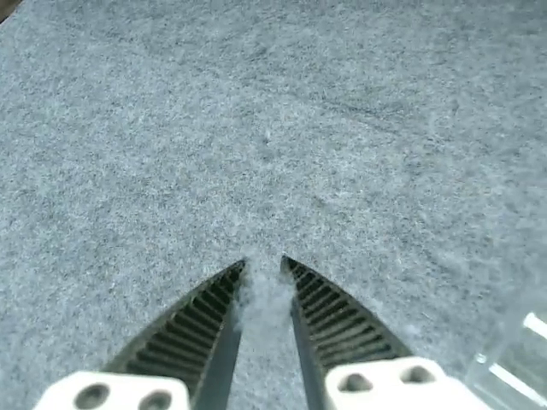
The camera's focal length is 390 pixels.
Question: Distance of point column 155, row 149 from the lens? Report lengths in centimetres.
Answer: 23.6 centimetres.

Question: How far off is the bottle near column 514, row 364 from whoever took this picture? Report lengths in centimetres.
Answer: 14.5 centimetres.

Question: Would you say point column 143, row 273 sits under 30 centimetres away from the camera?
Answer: Yep.

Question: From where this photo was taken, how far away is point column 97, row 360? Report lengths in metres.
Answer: 0.181 metres.

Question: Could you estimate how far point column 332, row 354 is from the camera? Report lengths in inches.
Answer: 3.5 inches.

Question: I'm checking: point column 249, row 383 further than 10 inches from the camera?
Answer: Nope.

